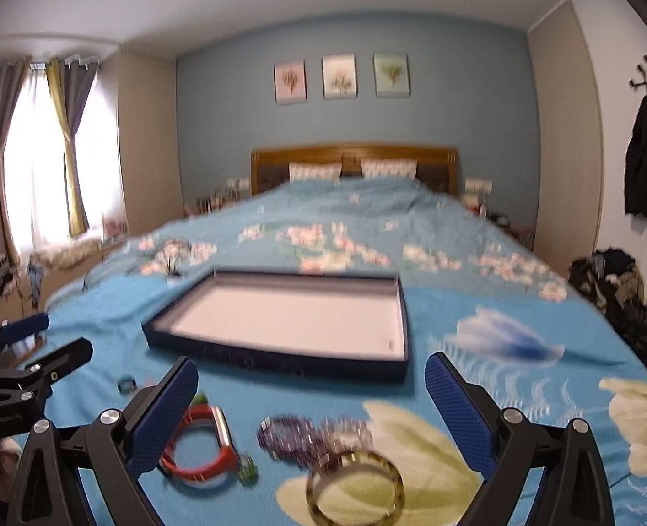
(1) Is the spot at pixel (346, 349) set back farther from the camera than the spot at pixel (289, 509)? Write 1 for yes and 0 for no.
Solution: 1
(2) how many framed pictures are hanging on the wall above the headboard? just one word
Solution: three
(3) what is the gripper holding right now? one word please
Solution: nothing
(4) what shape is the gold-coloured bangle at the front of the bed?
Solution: it's a round ring.
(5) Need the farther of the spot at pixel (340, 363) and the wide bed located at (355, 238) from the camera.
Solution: The wide bed located at (355, 238) is the more distant one.
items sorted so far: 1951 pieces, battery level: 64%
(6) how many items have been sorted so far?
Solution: 1951 pieces have been sorted so far.
